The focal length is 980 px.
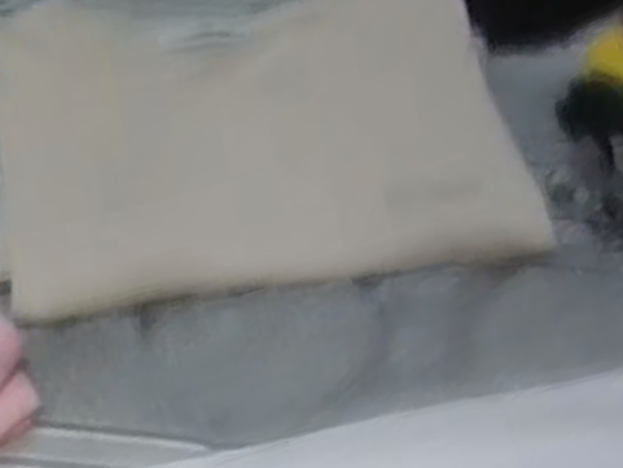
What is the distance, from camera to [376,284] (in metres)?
0.54

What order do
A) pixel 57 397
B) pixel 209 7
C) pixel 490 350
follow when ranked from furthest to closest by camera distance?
1. pixel 209 7
2. pixel 490 350
3. pixel 57 397

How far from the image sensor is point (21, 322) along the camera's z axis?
50.3 cm

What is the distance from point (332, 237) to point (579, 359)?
14.4 cm

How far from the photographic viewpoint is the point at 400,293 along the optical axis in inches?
21.03

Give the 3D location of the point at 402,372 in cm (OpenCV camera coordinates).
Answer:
(4.6, 7.2, 50.9)

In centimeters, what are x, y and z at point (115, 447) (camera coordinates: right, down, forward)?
(-9.5, 10.4, 46.5)

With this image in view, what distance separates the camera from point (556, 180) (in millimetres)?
596

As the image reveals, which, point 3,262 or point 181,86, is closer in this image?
point 3,262

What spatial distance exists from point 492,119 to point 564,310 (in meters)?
0.12

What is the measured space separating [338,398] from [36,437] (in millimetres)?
151

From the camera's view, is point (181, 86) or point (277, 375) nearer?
point (277, 375)

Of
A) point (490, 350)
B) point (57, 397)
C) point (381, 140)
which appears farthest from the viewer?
point (381, 140)

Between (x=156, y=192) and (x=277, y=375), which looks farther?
(x=156, y=192)

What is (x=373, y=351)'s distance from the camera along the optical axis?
51.4 centimetres

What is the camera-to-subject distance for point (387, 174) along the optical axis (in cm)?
56.2

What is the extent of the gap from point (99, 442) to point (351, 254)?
17.1 cm

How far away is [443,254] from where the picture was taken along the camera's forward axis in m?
0.55

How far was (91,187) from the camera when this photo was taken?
0.56 meters

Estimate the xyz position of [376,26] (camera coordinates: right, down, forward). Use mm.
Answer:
(41, -134, 639)

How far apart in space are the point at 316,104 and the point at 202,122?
7.0 centimetres

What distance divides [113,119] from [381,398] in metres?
0.24

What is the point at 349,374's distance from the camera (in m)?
0.50
